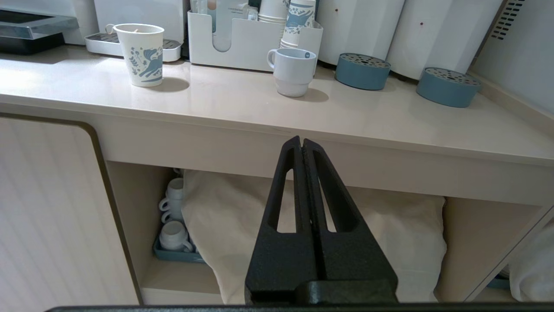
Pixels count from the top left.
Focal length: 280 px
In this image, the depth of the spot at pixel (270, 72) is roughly 641mm.
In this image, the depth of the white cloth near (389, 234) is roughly 708mm.
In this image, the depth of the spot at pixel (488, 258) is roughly 640mm.
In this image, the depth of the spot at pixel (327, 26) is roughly 683mm.
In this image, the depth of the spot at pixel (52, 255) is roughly 601mm.
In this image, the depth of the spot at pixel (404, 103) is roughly 590mm.
